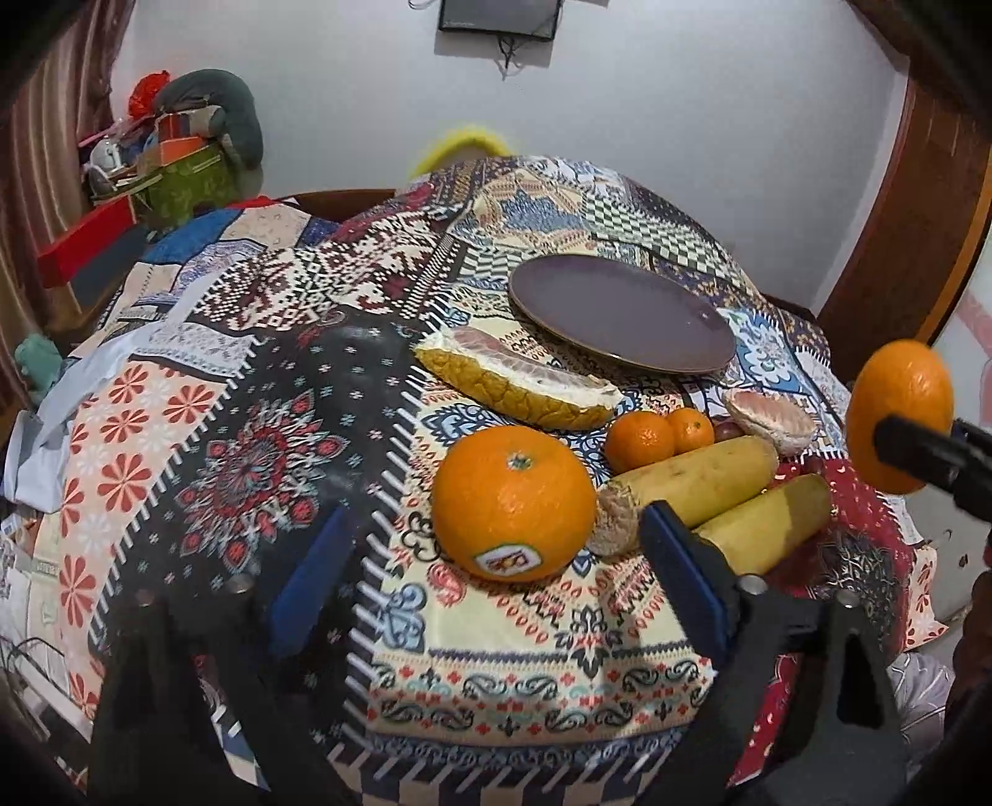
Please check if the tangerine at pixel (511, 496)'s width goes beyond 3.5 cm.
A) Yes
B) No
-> A
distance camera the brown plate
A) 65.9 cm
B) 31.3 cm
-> B
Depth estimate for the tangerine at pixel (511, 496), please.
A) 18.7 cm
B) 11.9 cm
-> B
